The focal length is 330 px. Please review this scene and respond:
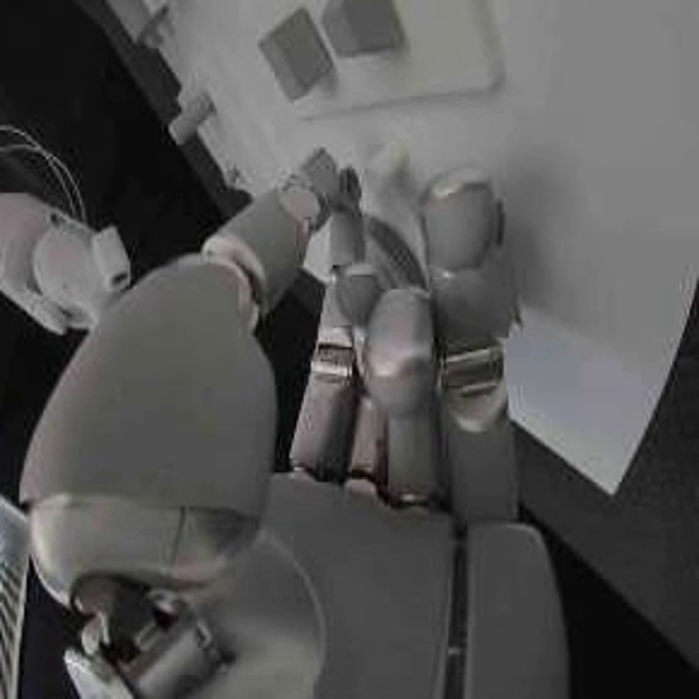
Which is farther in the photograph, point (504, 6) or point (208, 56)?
point (208, 56)

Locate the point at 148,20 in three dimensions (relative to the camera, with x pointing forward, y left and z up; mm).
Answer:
(157, 142, 196)

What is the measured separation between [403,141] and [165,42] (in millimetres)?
266

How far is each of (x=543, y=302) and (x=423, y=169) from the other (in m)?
0.061

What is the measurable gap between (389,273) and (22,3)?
1.245 m

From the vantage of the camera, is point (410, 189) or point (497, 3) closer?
point (497, 3)

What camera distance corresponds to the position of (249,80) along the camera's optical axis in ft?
0.526

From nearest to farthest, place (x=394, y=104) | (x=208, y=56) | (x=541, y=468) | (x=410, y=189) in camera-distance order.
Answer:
(x=394, y=104)
(x=410, y=189)
(x=208, y=56)
(x=541, y=468)

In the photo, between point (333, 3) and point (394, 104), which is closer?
point (333, 3)

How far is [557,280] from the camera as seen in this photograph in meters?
0.100

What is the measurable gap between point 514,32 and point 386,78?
4.1 centimetres

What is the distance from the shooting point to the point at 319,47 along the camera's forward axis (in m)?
0.092

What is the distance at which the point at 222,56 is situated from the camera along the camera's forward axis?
16.0 centimetres

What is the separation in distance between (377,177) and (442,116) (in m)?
0.031

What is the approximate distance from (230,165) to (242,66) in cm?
13.4

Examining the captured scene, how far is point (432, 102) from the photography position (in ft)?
0.298

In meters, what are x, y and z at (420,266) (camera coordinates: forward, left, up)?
(0.164, -0.037, 0.033)

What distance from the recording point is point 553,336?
0.119 m

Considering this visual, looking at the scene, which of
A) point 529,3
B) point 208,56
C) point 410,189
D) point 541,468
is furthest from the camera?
point 541,468

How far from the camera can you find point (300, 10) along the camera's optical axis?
8.5 cm

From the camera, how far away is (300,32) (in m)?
0.087

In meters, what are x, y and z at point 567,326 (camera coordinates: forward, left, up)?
(0.109, -0.082, 0.004)

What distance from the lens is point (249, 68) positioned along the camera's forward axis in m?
0.150
